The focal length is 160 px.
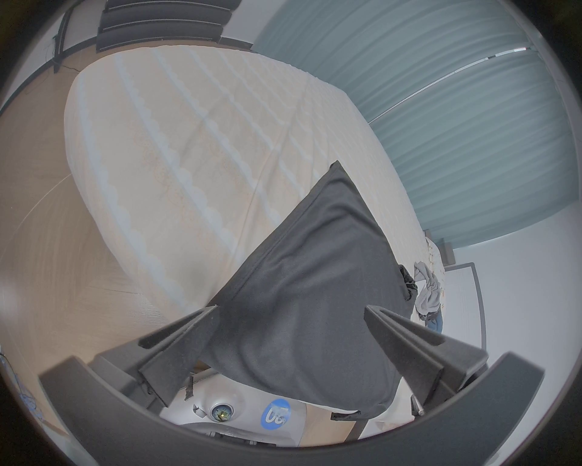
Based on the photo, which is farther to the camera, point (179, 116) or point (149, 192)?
point (179, 116)

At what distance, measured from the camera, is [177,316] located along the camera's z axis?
11.6 centimetres

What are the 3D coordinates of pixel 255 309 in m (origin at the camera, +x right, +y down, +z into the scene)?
(-0.036, 0.082, 0.155)

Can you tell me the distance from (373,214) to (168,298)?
47.9cm

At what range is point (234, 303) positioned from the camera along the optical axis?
0.144 meters

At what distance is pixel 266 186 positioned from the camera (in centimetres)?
21.1

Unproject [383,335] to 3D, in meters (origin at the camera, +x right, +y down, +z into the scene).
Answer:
(0.048, 0.053, 0.064)

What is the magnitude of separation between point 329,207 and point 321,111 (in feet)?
1.266

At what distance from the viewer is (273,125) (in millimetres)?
257

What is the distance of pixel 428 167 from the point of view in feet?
3.617

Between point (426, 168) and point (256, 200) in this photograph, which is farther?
point (426, 168)

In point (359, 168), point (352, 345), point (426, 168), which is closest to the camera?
point (352, 345)

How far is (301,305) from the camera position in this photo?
0.618 feet

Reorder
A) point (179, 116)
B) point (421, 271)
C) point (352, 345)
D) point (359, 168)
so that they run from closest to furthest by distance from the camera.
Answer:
1. point (179, 116)
2. point (352, 345)
3. point (359, 168)
4. point (421, 271)

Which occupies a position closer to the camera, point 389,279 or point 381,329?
point 381,329

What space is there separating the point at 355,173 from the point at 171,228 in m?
0.457

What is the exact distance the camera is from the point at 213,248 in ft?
0.489

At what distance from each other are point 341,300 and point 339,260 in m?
0.067

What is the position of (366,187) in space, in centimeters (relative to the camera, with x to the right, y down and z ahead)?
(23.3, -13.7, 44.4)

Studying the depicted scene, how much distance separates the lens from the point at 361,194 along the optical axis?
40.4 centimetres

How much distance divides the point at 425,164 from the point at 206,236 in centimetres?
176.6

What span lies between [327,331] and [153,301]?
8.62 inches

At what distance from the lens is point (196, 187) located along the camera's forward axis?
0.151m
